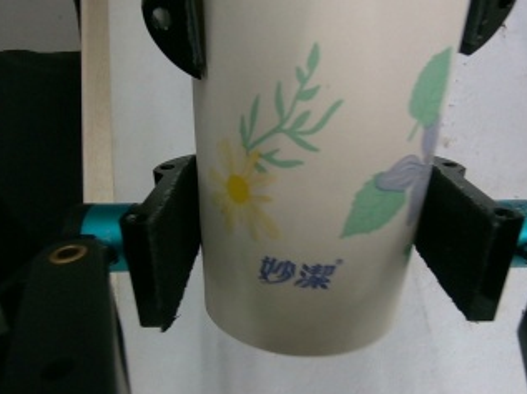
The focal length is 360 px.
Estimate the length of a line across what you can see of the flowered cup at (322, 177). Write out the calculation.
Physical size: about 4.5 cm
Opposite edges: (198, 177), (428, 177)
Size in the image = 428 - 198 = 230 px
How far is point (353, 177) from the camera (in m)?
0.061
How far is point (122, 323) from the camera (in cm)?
15.4
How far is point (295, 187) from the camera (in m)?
0.061
